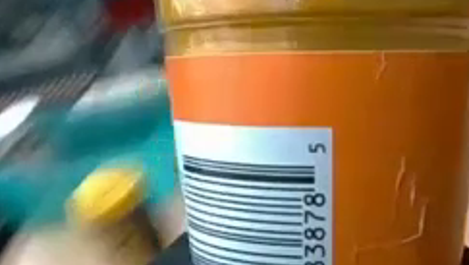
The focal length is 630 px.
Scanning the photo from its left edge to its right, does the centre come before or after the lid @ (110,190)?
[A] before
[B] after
B
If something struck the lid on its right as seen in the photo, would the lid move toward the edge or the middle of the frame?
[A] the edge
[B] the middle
A
